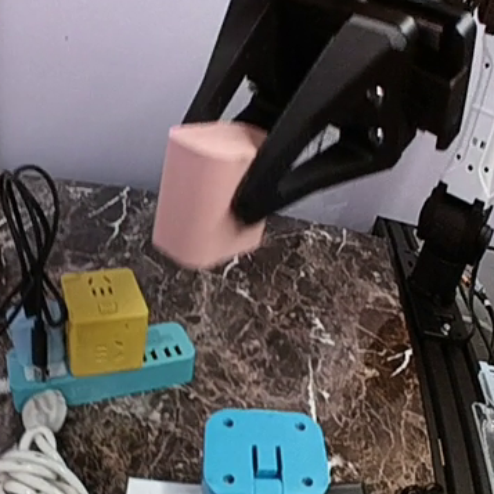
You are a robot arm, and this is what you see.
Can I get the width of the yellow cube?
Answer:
59 mm
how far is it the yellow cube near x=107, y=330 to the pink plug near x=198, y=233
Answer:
It's about 204 mm.
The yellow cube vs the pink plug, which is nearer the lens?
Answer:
The pink plug.
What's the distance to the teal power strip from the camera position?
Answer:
Somewhere near 395 mm.
